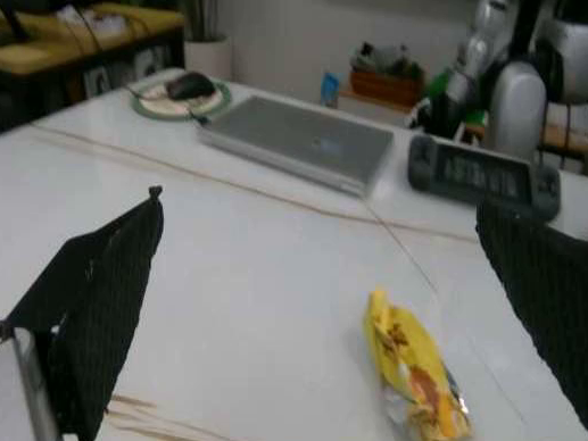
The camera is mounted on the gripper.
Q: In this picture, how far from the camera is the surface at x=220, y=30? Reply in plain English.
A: About 269.6 centimetres from the camera.
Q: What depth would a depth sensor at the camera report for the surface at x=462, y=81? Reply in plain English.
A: 78.3 centimetres or so.
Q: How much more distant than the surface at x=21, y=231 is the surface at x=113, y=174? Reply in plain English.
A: By about 10.2 centimetres.
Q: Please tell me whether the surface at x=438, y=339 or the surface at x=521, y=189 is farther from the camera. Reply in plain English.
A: Farther: the surface at x=521, y=189
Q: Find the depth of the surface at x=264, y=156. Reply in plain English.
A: I'd estimate 58.6 centimetres.
